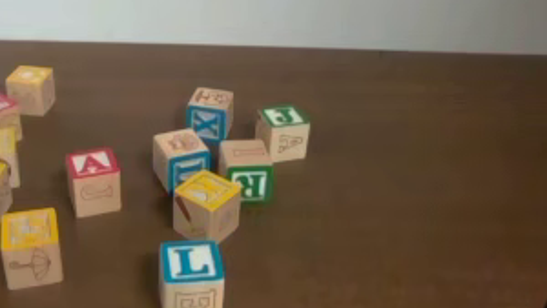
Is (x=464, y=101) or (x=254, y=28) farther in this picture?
(x=254, y=28)

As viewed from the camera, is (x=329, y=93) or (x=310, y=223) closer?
(x=310, y=223)

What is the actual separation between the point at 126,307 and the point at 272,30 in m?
0.384

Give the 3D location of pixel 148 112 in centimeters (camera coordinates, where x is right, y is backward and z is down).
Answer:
(-10.6, -49.0, -3.5)

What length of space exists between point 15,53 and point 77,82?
9.8cm

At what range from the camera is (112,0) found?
58.2 cm

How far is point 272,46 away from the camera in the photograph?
24.98 inches

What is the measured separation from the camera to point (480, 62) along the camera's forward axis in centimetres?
64.3

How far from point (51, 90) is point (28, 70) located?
0.026m

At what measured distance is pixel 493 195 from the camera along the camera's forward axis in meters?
0.442

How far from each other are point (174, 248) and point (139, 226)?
69 millimetres

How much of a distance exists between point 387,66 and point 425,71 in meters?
0.036

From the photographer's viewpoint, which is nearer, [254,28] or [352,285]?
[352,285]

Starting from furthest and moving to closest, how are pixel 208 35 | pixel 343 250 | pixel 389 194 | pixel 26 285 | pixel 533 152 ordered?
pixel 208 35
pixel 533 152
pixel 389 194
pixel 343 250
pixel 26 285

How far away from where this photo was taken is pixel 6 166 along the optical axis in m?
0.349

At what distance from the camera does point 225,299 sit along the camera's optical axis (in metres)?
0.327

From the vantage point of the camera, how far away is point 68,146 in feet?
1.424

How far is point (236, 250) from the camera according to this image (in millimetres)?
362

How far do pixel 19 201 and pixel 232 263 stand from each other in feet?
0.486

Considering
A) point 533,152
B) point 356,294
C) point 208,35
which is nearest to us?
point 356,294

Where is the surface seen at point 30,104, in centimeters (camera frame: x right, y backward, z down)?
(-19.9, -45.9, -4.0)

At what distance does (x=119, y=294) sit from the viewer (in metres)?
0.320

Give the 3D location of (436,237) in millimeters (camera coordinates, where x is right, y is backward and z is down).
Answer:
(98, -395, 51)
